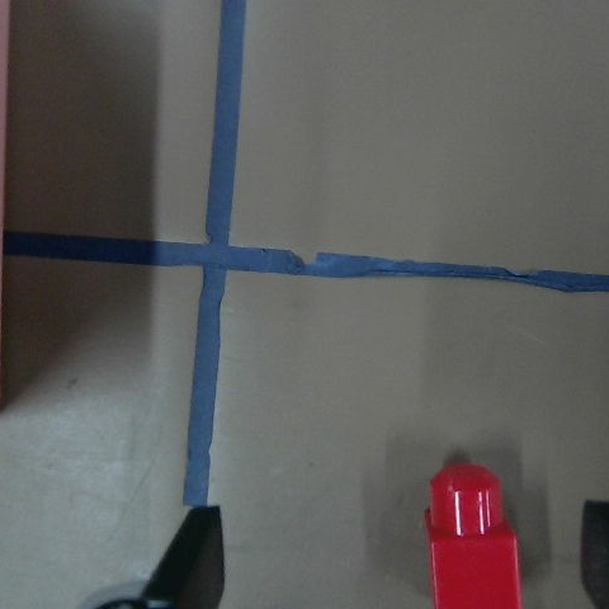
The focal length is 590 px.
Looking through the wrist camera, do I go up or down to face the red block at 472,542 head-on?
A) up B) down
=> B
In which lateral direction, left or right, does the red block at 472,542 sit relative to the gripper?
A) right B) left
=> A
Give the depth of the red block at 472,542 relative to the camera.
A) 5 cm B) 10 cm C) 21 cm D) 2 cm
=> C
